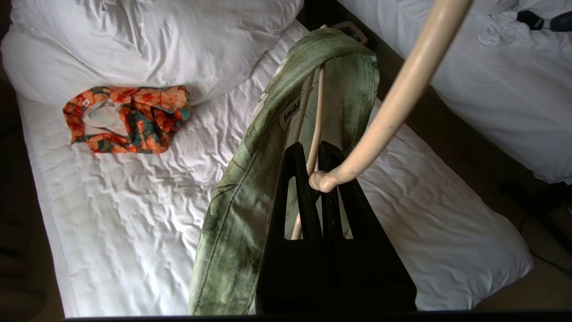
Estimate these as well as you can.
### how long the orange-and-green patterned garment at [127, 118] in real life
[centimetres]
45.0 cm

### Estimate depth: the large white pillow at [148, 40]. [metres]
0.945 m

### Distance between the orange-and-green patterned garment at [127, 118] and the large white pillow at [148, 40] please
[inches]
10.5 in

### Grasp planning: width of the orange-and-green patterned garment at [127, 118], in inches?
9.0 in

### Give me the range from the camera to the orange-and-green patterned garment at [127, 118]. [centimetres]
94.4 cm

